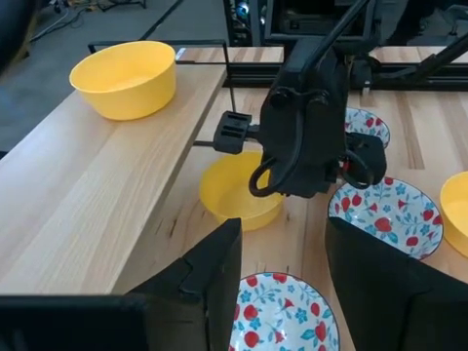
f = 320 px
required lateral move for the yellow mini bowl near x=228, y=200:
left
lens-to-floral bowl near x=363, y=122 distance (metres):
0.483
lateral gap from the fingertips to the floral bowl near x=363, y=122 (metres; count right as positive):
0.150
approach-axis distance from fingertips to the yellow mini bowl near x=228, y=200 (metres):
0.319
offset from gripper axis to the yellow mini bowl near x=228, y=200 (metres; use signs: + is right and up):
[-0.053, -0.129]
